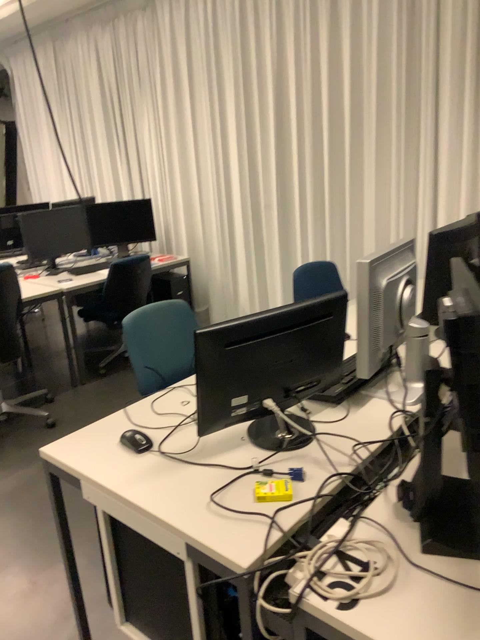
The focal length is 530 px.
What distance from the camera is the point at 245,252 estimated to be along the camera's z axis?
436 cm

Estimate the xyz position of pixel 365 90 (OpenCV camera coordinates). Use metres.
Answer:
(0.79, -1.39, 3.31)

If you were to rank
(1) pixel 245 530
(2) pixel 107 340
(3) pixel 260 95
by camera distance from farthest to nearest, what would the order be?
(2) pixel 107 340 > (3) pixel 260 95 > (1) pixel 245 530

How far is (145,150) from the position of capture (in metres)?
4.84

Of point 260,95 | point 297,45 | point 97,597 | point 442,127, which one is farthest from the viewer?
point 260,95

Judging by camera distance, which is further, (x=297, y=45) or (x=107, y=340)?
(x=107, y=340)

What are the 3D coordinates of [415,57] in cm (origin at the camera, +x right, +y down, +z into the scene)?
(102, -148, 307)

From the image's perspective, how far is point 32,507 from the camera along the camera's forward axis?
8.19ft

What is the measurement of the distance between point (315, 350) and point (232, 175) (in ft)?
9.80

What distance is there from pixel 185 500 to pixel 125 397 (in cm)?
233

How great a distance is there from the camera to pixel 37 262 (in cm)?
420

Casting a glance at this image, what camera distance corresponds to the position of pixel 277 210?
13.2 ft

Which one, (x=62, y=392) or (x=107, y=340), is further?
(x=107, y=340)

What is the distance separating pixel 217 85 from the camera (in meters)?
4.10

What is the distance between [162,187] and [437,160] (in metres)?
2.51

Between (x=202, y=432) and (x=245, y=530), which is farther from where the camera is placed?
(x=202, y=432)

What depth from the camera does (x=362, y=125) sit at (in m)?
3.38

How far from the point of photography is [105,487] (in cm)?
133

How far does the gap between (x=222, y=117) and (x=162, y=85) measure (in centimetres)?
76

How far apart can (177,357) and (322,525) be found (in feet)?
3.89

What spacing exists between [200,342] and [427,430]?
1.82ft

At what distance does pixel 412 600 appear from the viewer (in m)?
0.94

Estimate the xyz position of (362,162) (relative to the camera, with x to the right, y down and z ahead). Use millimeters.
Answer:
(803, -977, 3449)
